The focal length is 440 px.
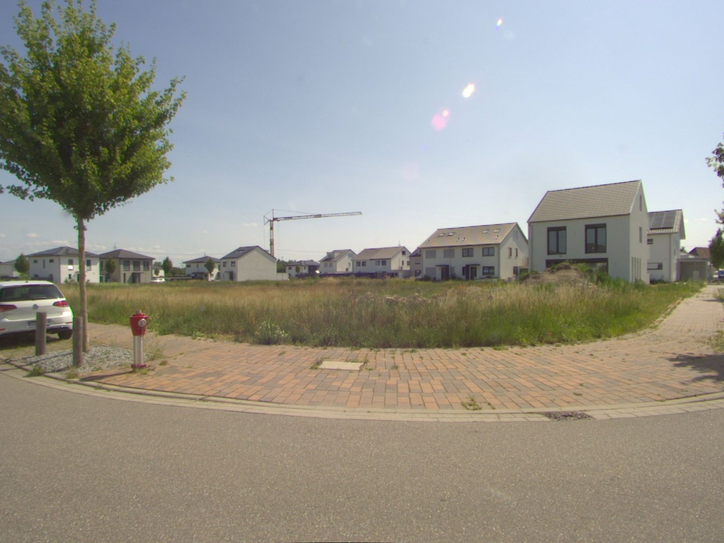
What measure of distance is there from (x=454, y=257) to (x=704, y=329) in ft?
204

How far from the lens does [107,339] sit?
10589 mm

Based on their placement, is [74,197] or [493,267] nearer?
[74,197]

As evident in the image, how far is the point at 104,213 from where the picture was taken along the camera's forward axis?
860 cm

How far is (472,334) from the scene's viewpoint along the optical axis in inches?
364

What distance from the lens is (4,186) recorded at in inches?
303

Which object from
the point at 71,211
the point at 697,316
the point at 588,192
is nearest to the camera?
the point at 71,211

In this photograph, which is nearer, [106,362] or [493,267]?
[106,362]

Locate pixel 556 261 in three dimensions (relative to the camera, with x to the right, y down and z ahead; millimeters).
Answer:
(17413, -853, 40795)

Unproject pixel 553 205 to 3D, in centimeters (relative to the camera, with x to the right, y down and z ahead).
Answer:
(1829, -610, 4370)

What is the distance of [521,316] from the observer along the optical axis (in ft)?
36.4

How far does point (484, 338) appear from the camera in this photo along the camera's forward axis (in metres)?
9.28

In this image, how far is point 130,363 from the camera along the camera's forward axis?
7.88 m

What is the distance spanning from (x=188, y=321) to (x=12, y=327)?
3827 mm

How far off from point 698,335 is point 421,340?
7.15m

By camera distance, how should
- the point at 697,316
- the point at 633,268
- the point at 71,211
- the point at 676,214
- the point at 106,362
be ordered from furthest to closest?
the point at 676,214 > the point at 633,268 > the point at 697,316 > the point at 71,211 > the point at 106,362

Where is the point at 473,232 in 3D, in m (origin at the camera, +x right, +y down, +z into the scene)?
(18.64, -6.26, 76.25)

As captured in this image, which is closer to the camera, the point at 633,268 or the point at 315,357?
the point at 315,357

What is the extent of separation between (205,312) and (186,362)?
5.41m

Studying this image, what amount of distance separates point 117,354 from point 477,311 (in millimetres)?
7769

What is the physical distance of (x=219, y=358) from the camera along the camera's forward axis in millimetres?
8282

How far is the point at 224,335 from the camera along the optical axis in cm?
1118

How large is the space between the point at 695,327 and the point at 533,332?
6118mm
